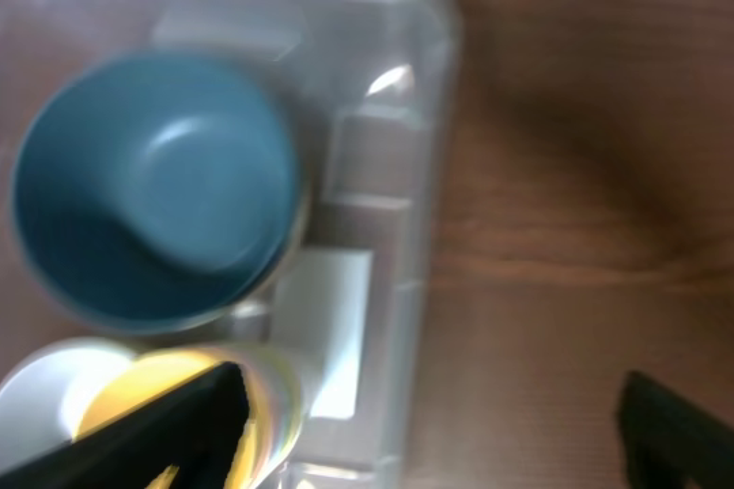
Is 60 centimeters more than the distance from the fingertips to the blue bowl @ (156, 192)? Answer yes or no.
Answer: Yes.
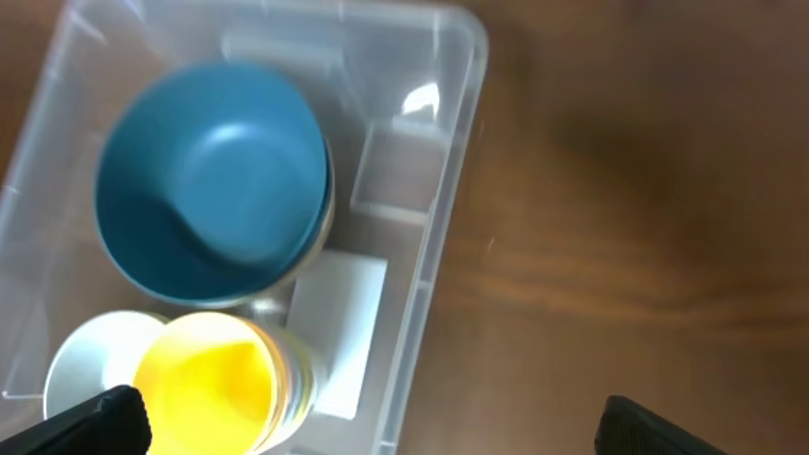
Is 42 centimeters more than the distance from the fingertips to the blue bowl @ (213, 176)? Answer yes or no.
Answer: Yes.
